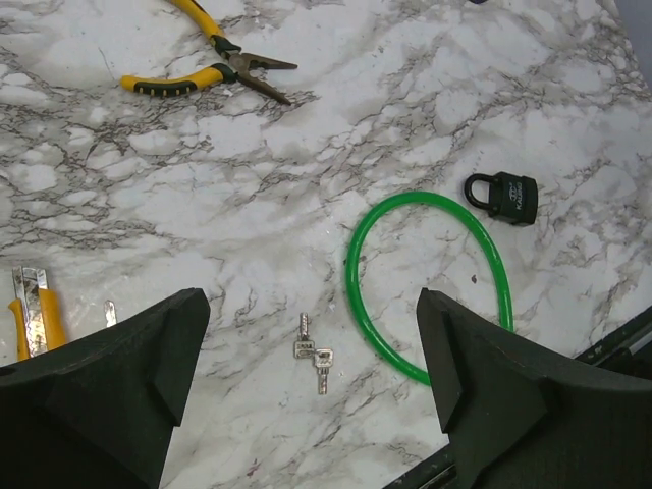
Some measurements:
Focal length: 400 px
At what distance from the camera does the key seen at (324, 354) appear? [inches] Leave out the unit.
Answer:
14.5
Nearer to the end effector: the small black padlock seen at (512, 204) or the yellow utility knife seen at (35, 306)?
Answer:
yellow utility knife
